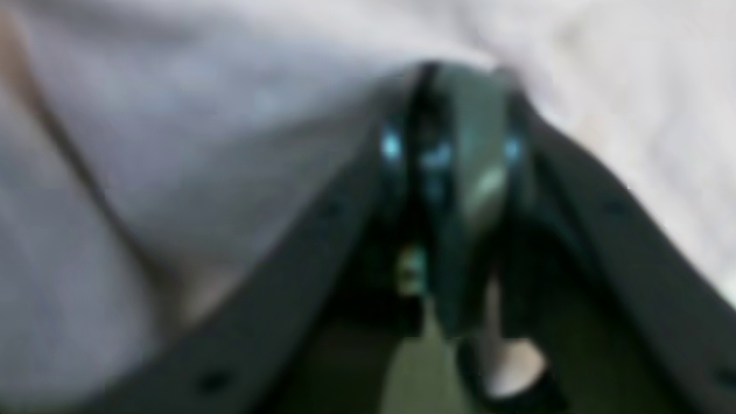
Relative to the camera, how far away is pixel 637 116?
139mm

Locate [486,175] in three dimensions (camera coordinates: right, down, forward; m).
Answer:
(0.018, -0.005, 0.092)

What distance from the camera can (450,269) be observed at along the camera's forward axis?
99 mm

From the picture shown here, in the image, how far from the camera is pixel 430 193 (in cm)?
9.6

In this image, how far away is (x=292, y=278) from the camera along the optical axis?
2.99 inches

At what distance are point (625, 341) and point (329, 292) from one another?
0.106 ft

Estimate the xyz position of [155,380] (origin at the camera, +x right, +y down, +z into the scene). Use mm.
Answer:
(-18, 15, 63)

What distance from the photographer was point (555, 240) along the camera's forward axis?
0.084 m

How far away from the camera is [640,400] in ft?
0.210

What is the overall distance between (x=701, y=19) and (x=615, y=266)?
94 millimetres

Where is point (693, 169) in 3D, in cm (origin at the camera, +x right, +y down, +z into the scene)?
(7.7, -0.9, 14.0)

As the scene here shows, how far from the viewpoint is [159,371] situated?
0.210 ft

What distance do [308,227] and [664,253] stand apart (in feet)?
0.145

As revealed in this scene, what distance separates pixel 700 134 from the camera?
0.139m

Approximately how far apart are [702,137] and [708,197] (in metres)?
0.015

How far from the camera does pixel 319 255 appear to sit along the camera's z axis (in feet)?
0.260
